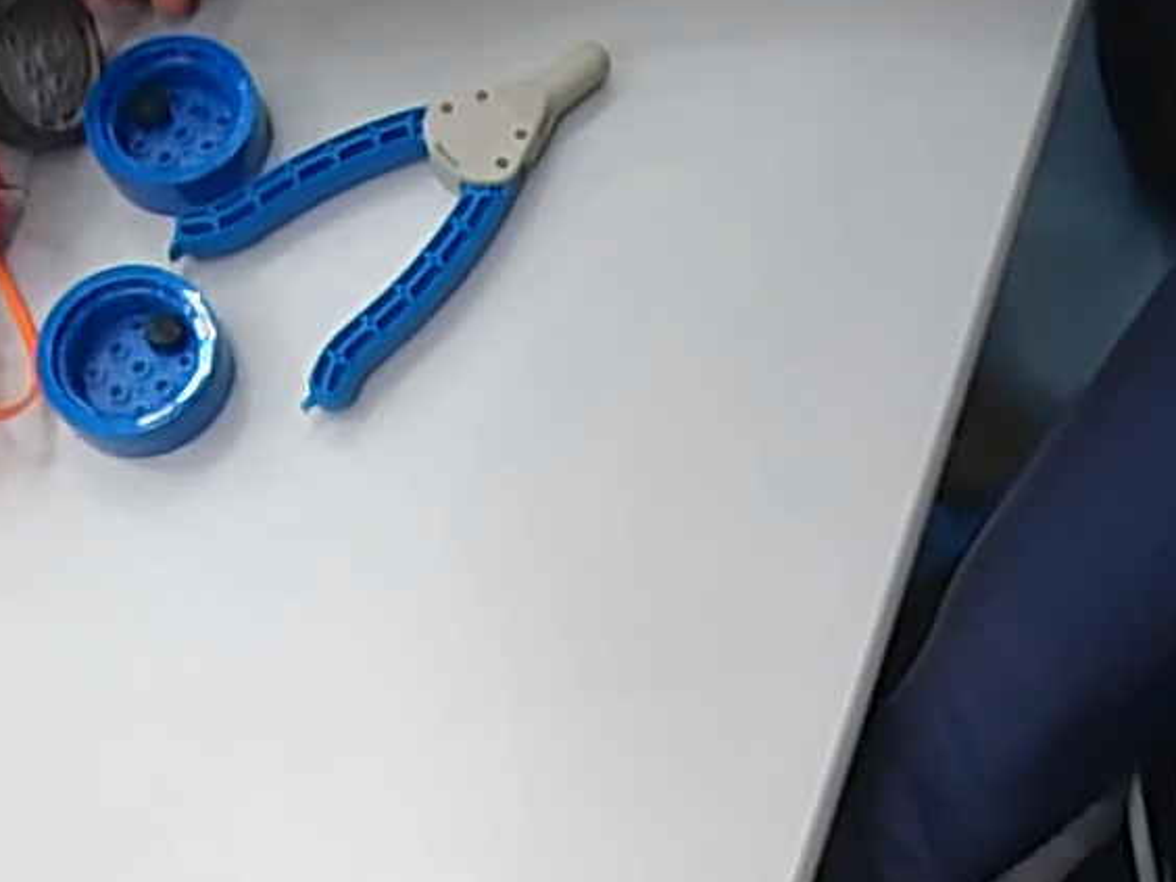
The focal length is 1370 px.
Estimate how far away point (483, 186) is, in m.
0.378
